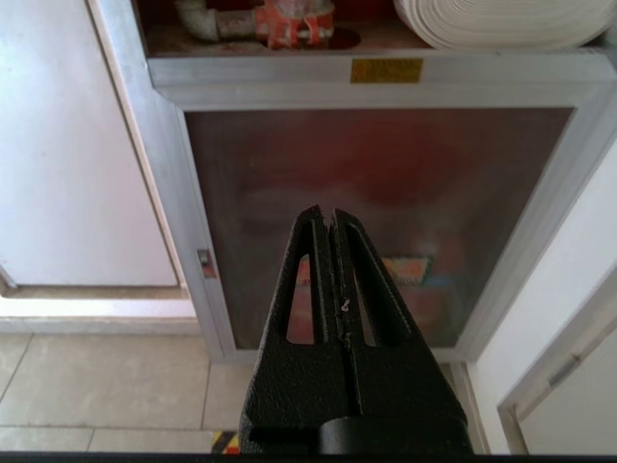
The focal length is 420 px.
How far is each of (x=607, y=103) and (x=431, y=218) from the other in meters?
0.30

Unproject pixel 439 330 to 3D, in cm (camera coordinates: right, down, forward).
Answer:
(31.6, 24.0, 102.6)

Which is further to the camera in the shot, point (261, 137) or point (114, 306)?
point (114, 306)

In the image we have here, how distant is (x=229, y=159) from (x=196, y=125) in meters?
0.07

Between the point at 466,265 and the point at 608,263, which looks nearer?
the point at 608,263

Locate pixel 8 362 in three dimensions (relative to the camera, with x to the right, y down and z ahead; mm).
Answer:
(-926, 404, 1254)

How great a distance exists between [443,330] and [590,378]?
1.114 ft

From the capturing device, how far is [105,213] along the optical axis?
102.0cm

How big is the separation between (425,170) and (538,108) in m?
0.18

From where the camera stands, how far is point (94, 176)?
0.94 meters

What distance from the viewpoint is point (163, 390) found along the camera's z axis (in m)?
1.21

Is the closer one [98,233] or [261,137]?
[261,137]

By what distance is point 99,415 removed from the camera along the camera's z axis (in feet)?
3.79

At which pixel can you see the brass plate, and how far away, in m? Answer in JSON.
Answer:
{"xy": [386, 69], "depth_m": 0.561}

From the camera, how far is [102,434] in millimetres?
1120

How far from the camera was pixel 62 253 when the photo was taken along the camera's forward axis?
112.2cm

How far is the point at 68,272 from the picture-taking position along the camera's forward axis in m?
1.18

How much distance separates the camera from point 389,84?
1.889 feet
